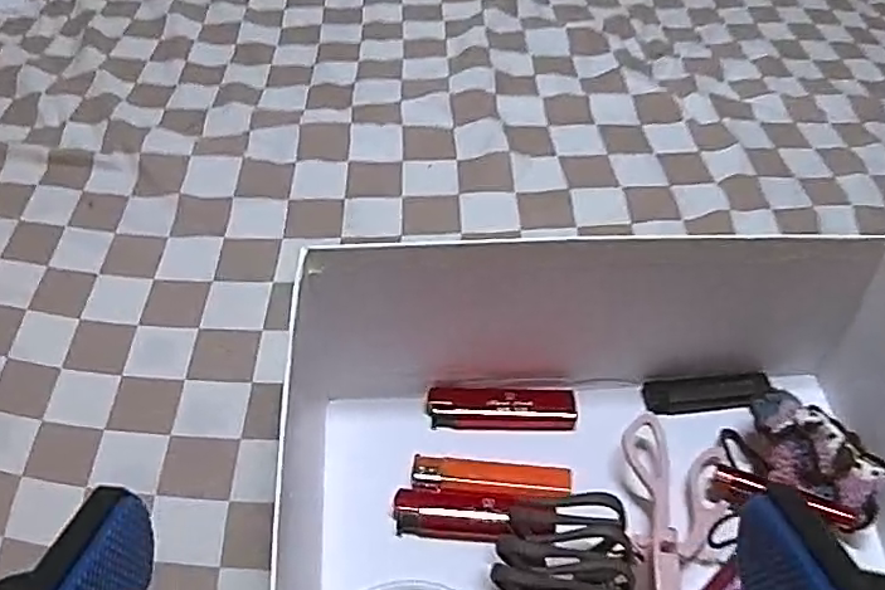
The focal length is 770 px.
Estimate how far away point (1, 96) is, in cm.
58.9
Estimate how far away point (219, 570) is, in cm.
35.2
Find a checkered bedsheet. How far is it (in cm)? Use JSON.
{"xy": [446, 73], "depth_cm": 64.1}
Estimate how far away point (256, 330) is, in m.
0.46
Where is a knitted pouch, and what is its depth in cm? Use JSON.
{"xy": [805, 445], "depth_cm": 36.8}
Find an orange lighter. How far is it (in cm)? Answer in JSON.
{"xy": [489, 474], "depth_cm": 38.3}
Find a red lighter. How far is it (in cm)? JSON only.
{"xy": [502, 403], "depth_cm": 41.1}
